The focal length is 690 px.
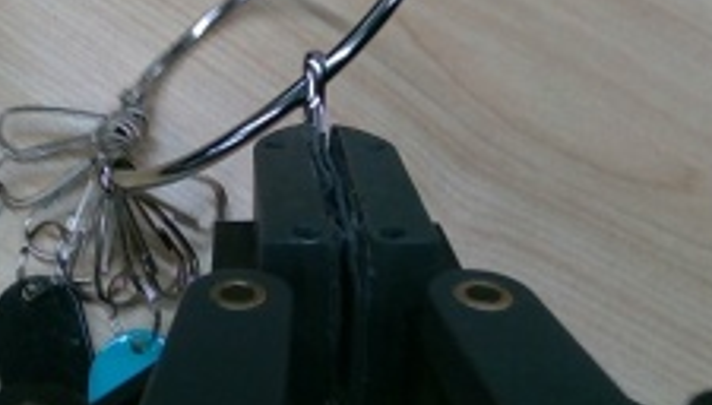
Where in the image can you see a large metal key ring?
(286, 26)

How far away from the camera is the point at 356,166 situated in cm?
9.8

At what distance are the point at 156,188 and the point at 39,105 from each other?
1.56 inches

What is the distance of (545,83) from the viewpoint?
0.199 metres

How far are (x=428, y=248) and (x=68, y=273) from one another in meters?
0.111

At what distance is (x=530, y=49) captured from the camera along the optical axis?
0.662 ft

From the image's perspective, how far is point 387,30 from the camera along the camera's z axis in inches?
7.72

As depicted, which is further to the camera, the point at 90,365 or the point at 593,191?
the point at 593,191

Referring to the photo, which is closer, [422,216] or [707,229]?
[422,216]

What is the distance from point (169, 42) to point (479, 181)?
3.62 inches

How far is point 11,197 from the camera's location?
0.163 metres

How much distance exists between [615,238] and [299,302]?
0.419 ft

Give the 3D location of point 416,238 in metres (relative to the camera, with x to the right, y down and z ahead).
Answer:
(0.007, 0.004, 0.083)

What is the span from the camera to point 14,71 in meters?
0.174

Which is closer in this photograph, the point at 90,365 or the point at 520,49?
the point at 90,365

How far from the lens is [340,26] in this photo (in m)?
0.194

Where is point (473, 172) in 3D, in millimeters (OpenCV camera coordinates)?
(30, -8, 187)

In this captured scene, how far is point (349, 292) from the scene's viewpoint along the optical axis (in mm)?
87
